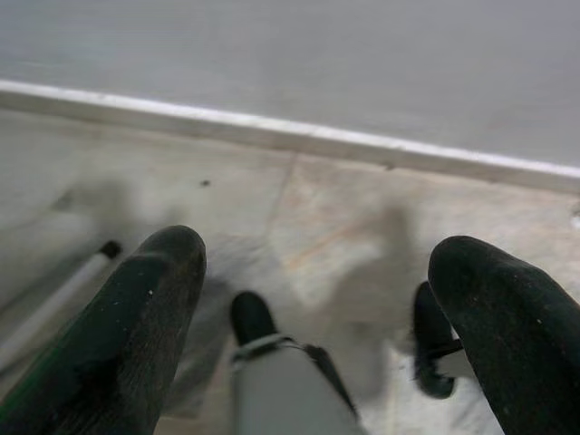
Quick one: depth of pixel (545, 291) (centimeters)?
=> About 6.8 cm.
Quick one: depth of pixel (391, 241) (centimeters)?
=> About 68.1 cm.
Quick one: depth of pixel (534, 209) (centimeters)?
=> About 70.8 cm.
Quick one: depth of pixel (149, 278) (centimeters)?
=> About 7.0 cm.
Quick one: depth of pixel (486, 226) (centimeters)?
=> About 69.6 cm.
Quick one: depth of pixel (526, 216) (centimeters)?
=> About 70.5 cm.
